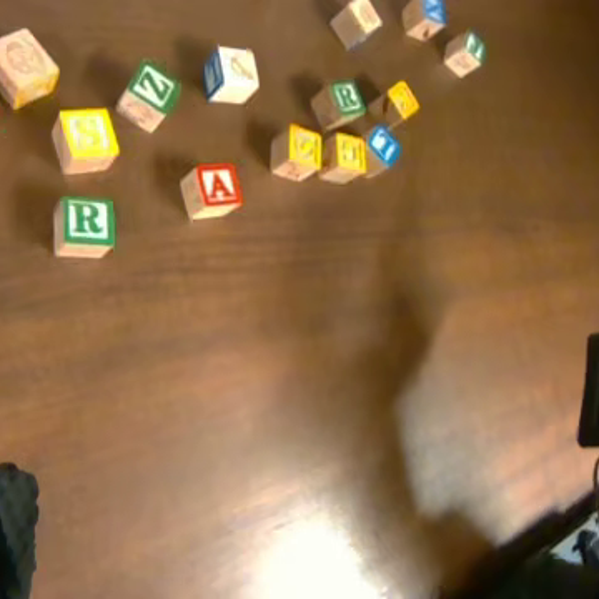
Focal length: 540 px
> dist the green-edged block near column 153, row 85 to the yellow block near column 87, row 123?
59 millimetres
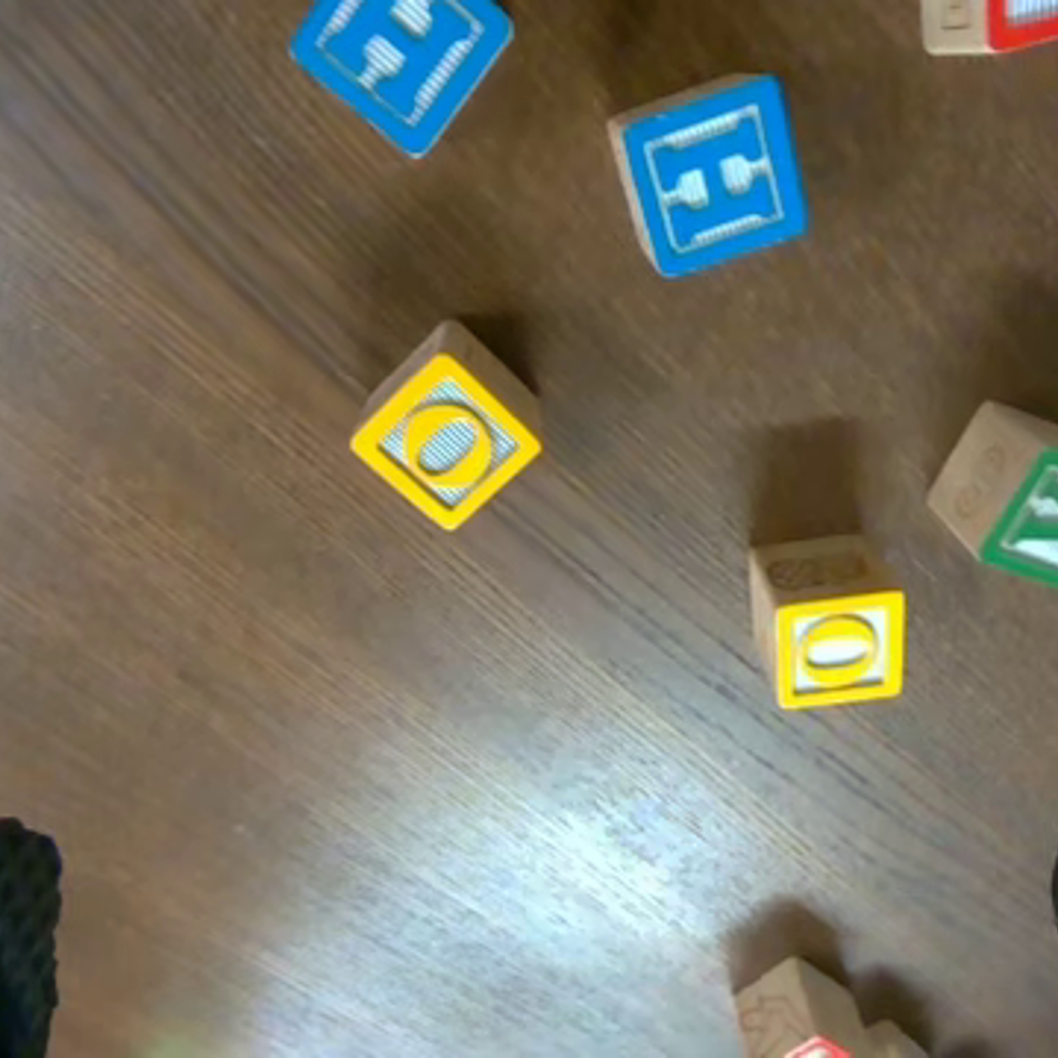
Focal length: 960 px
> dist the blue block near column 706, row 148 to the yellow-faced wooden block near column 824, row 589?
105 millimetres
